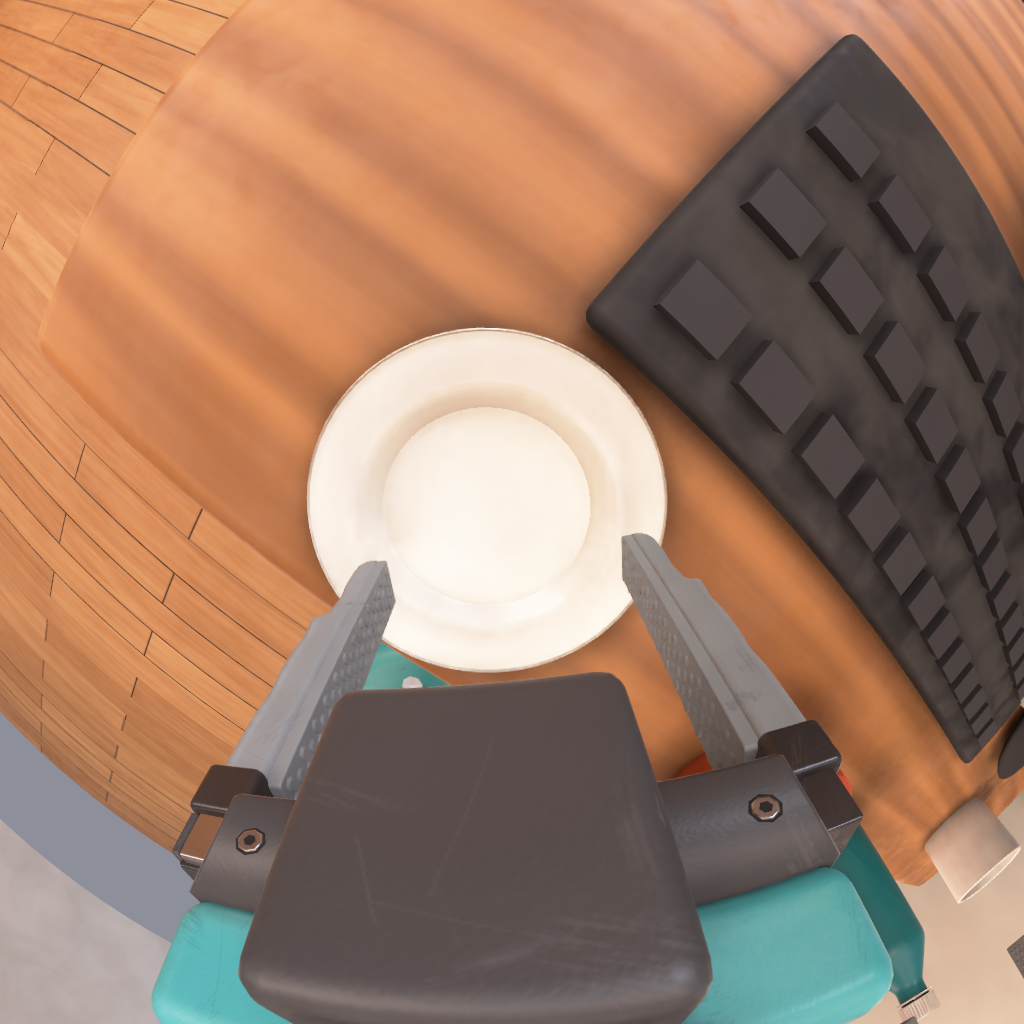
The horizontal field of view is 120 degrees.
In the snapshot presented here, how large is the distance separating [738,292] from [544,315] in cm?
7.3

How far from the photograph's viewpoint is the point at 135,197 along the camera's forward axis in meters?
0.143

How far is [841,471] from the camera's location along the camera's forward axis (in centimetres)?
16.7

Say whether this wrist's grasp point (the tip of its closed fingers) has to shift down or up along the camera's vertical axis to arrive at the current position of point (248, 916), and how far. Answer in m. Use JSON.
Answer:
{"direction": "down", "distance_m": 0.028}

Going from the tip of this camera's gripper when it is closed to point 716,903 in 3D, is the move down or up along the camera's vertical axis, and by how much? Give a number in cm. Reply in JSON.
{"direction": "down", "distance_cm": 2.2}

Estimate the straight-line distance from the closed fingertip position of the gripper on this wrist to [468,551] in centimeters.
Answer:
3.3

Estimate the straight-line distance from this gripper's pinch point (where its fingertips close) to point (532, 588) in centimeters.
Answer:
3.8

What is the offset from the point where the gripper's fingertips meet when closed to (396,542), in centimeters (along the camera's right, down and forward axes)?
(-4.5, -0.8, 2.7)

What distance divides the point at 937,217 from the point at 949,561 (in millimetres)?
180

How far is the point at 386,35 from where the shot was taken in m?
0.129

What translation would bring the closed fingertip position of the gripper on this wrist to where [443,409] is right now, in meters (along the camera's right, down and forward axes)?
(-0.023, -0.058, 0.008)

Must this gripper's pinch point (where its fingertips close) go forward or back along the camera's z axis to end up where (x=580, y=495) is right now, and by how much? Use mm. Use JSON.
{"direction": "forward", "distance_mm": 22}

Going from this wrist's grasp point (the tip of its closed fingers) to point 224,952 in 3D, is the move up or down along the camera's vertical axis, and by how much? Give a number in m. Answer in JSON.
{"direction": "down", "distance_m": 0.029}

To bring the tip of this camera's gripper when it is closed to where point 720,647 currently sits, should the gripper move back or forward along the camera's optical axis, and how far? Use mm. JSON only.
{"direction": "back", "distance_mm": 71}

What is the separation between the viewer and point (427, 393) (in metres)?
0.168

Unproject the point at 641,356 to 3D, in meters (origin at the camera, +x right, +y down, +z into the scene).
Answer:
(0.045, -0.055, 0.162)

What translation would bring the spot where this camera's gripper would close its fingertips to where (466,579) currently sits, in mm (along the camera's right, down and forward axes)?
(-17, 8, 33)

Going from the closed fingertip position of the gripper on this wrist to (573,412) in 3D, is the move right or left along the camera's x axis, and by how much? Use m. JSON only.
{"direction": "right", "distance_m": 0.024}

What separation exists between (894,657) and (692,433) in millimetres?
204

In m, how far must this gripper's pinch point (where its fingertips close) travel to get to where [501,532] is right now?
0.029
